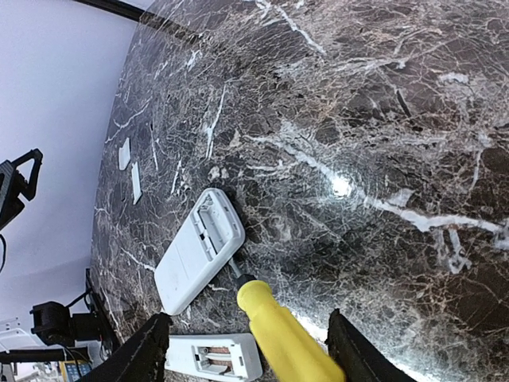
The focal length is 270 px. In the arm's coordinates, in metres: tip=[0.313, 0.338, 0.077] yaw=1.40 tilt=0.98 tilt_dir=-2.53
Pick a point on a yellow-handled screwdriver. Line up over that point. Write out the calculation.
Yellow-handled screwdriver: pixel (296, 357)
Going straight down, the gripper lands at: (264, 324)
Gap right in the image ~ 0.020 m
Gap up in the image ~ -0.007 m
Image right, in the arm's axes = (cos(yaw), sin(yaw)) = (cos(1.40), sin(1.40)) = (0.170, 0.985)
Image up, in the arm's axes = (-sin(yaw), cos(yaw)) = (-0.985, 0.170)
Move = gap right * image right + gap up * image up = 0.020 * (0.170, 0.985) + (-0.007) * (-0.985, 0.170) = (0.010, 0.019) m
Goal = tip + move = (0.313, 0.338) + (0.010, 0.019) = (0.323, 0.357) m
Length of the move = sqrt(0.010**2 + 0.019**2) = 0.021 m
Already lined up (within 0.02 m)? 0.021 >= 0.02, so no
